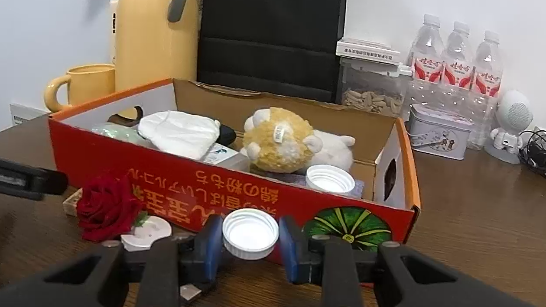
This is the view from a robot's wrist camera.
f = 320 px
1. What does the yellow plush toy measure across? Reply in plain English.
61 millimeters
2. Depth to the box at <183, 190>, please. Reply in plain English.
Depth: 230 millimeters.
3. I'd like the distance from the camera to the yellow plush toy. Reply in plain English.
That's 257 millimeters.
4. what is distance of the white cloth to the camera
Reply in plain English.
The depth is 294 millimeters.
